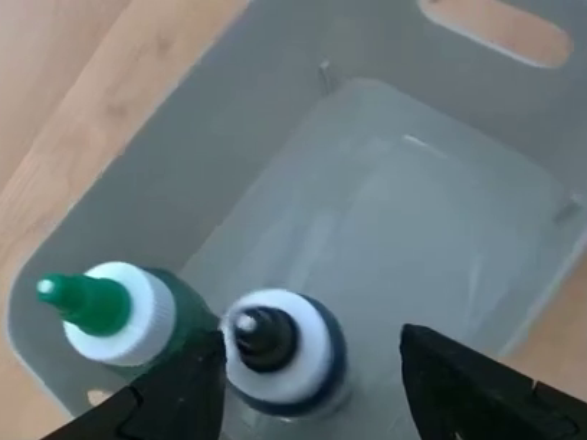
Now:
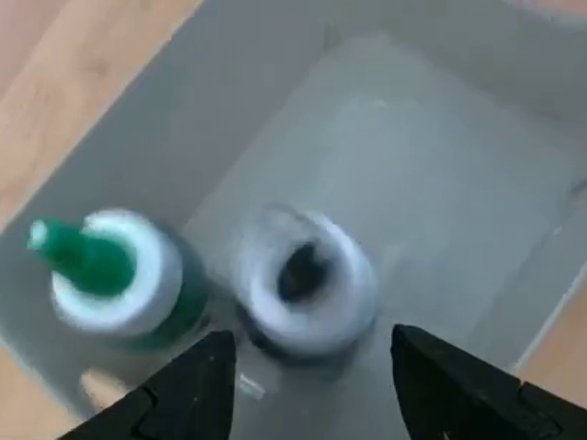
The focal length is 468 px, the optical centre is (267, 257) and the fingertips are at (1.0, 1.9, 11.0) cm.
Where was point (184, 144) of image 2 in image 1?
[183, 191]
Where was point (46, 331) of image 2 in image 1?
[59, 356]
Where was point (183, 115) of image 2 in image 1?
[182, 164]
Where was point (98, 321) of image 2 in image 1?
[98, 356]
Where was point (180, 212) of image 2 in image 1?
[180, 255]
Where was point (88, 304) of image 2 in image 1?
[89, 341]
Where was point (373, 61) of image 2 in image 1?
[369, 104]
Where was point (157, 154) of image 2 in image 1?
[158, 200]
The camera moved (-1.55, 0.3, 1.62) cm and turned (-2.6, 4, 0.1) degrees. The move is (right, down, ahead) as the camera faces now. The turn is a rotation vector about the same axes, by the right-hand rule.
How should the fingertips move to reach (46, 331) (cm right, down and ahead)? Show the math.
Same point in image 1: (59, 356)
Lens distortion: small
Corrected for the turn = (59, 356) rotated by (2.6, -4, -0.1) degrees = (21, 337)
Parallax in x = 21 - 46 = -25 px
Pixels from centre = 21 - 267 = -246 px
Depth = (focal length × move right - pixels from centre × move ahead) / parallax = (468 × (-1.55) - (-246) × 1.62) / (-25) = (-725.4 - (-398.52)) / (-25) = -326.88 / (-25) = 13.1 cm
Right of the camera = (x - centre x) × depth / focal length = (46 - 267) × 13.1 / 468 = -6.2 cm
Down from the camera = (y - centre y) × depth / focal length = (331 - 257) × 13.1 / 468 = 2.1 cm
Offset = (right, down, depth) - fingertips = (-6.2, 2.1, 13.1) - (1.0, 1.9, 11.0) = (-7.2, 0.2, 2.1) cm
Would the fingertips close on that exact spot? no
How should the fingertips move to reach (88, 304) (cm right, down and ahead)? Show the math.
Same point in image 1: (89, 341)
Lens distortion: small
Corrected for the turn = (89, 341) rotated by (2.6, -4, -0.1) degrees = (52, 322)
Parallax in x = 52 - 88 = -36 px
Pixels from centre = 52 - 267 = -215 px
Depth = (focal length × move right - pixels from centre × move ahead) / parallax = (468 × (-1.55) - (-215) × 1.62) / (-36) = (-725.4 - (-348.3)) / (-36) = -377.1 / (-36) = 10.5 cm
Right of the camera = (x - centre x) × depth / focal length = (88 - 267) × 10.5 / 468 = -4.0 cm
Down from the camera = (y - centre y) × depth / focal length = (304 - 257) × 10.5 / 468 = 1.1 cm
Offset = (right, down, depth) - fingertips = (-4.0, 1.1, 10.5) - (1.0, 1.9, 11.0) = (-5.0, -0.8, -0.5) cm
Would the fingertips close on that exact spot? no
